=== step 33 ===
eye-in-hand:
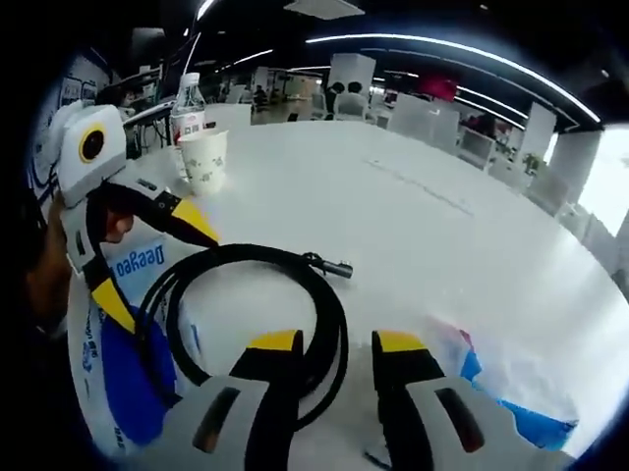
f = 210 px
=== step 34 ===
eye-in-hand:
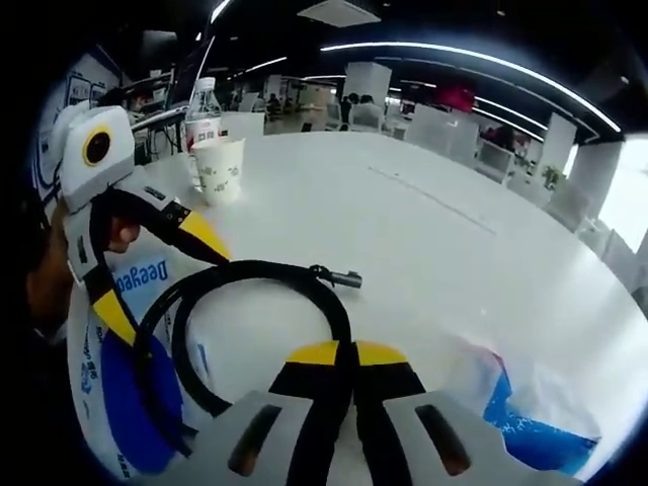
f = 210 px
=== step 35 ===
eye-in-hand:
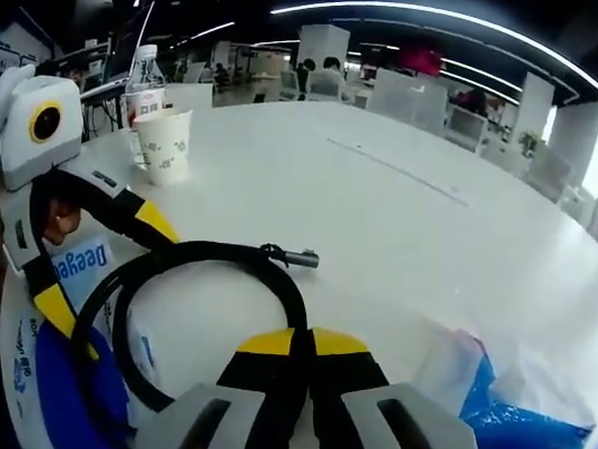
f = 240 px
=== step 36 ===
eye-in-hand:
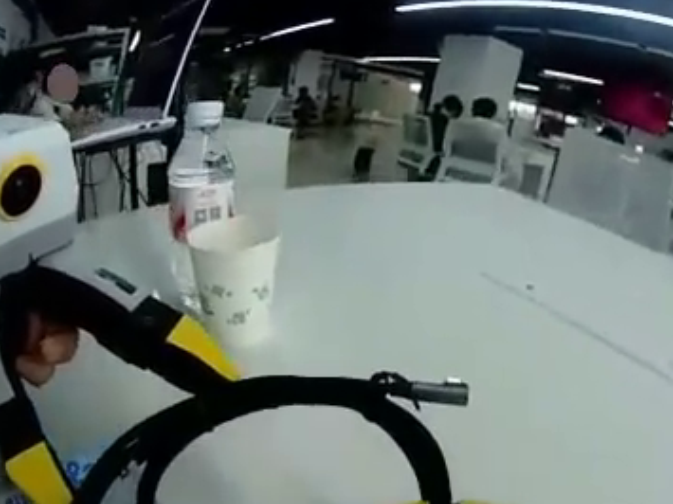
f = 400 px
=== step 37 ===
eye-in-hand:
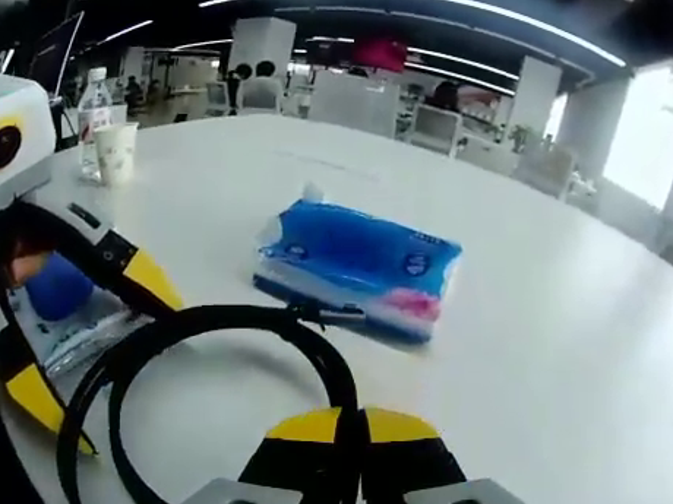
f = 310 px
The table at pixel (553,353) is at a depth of 0.202 m.
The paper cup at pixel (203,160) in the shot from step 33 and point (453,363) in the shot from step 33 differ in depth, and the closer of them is point (453,363) in the shot from step 33.
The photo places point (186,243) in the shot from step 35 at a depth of 0.154 m.
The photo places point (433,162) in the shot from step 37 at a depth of 0.798 m.
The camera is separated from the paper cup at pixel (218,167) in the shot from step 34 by 0.207 m.
